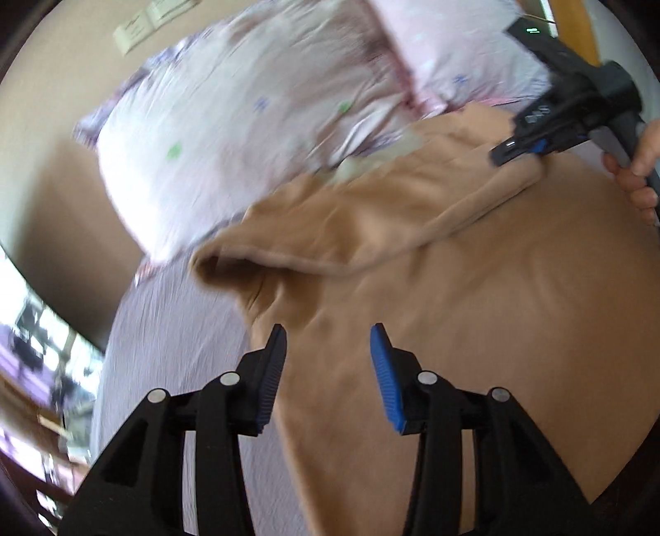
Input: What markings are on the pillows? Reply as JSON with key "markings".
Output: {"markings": "small coloured spots"}
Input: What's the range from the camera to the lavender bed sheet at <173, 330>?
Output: 24.2 cm
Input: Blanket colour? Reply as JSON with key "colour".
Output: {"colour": "tan"}
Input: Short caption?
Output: Grippers over a bed
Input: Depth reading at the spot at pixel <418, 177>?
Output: 24.0 cm
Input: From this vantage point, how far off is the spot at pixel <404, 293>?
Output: 16.3 cm
